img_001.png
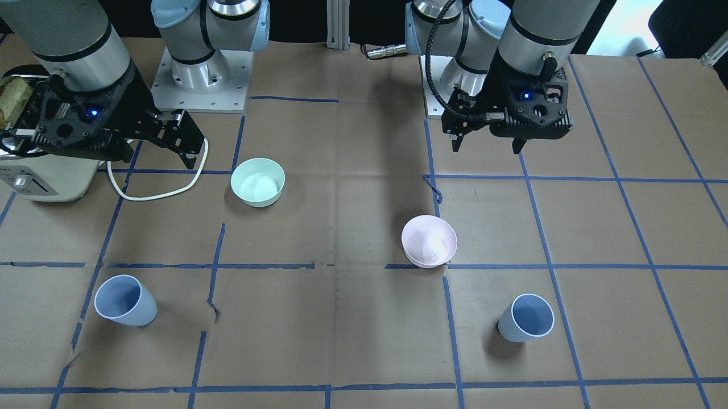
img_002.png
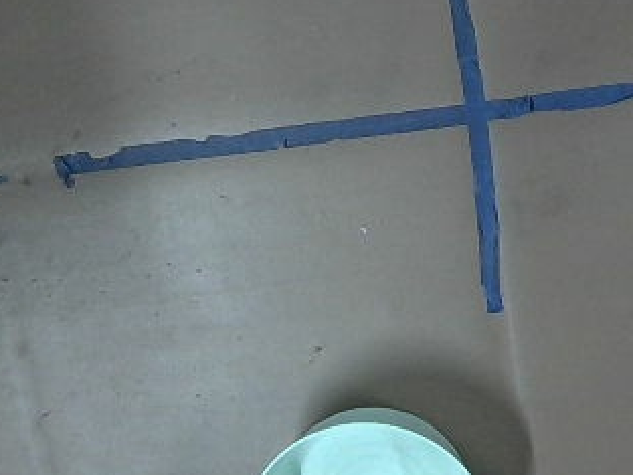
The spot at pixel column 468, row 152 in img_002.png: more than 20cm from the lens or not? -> Yes
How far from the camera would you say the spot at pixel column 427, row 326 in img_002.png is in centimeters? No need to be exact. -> 47
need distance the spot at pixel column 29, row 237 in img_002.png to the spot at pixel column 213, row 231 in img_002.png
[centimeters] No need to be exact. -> 9
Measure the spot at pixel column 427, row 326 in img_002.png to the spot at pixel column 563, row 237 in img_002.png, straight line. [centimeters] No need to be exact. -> 8
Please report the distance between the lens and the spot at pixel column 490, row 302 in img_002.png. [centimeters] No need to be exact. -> 46
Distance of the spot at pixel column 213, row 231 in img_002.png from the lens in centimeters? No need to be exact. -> 48
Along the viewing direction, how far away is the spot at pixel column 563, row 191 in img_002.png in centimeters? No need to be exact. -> 44
